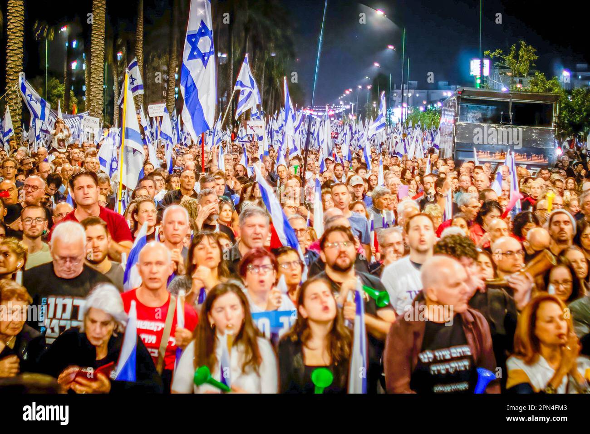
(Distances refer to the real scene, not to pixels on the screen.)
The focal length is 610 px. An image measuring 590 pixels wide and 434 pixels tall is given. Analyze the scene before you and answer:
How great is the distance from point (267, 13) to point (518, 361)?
34.1 meters

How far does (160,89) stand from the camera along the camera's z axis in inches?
1457

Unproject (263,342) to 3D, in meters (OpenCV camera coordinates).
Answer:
(-0.19, 0.76, 3.70)

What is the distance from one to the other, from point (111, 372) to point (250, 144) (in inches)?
648

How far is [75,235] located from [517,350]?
2905 mm

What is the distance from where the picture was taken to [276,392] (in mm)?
3727

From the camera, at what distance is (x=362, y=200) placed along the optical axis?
7.49 meters

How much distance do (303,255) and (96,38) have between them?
14.8m

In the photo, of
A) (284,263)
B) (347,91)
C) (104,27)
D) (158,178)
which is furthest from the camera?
(347,91)

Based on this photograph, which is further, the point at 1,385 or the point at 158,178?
the point at 158,178

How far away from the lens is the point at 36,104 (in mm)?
13375

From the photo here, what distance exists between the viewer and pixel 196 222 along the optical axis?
5727 mm

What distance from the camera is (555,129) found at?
15625mm

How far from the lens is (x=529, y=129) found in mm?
15617

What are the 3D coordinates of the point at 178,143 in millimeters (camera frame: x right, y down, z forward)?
(-3653, -2305, 19141)

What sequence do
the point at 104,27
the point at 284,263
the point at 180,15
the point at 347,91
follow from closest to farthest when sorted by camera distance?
the point at 284,263 < the point at 104,27 < the point at 180,15 < the point at 347,91

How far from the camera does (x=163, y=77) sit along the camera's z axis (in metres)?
39.7

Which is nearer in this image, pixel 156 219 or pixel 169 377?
pixel 169 377

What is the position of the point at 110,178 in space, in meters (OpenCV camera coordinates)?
(-2.53, -0.53, 8.37)

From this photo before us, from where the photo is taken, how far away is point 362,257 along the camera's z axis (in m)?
5.13

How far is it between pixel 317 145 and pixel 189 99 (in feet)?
30.6

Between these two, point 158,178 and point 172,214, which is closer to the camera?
point 172,214

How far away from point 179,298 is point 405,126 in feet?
79.7
